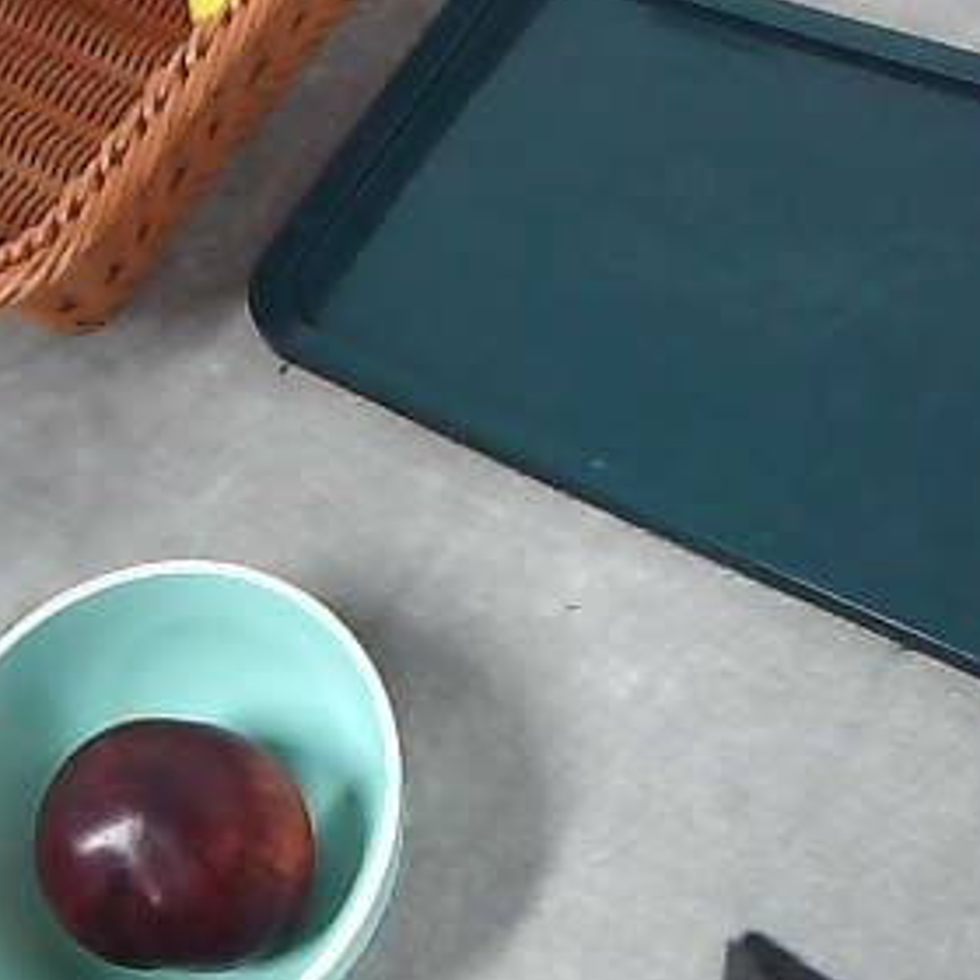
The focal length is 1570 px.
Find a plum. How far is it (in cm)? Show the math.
Pixel: (180, 845)
Opposite edges: (36, 845), (316, 845)
Apparent span = 316 - 36 = 280 px
Physical span ≈ 6.5 cm
Depth = focal length * physical span / apparent span = 1570 * 6.5 / 280 = 36.4 cm
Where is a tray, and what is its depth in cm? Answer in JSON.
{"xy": [827, 302], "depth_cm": 41.8}
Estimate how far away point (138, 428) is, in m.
0.470
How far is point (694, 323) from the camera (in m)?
0.427
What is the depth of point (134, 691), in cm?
40.5
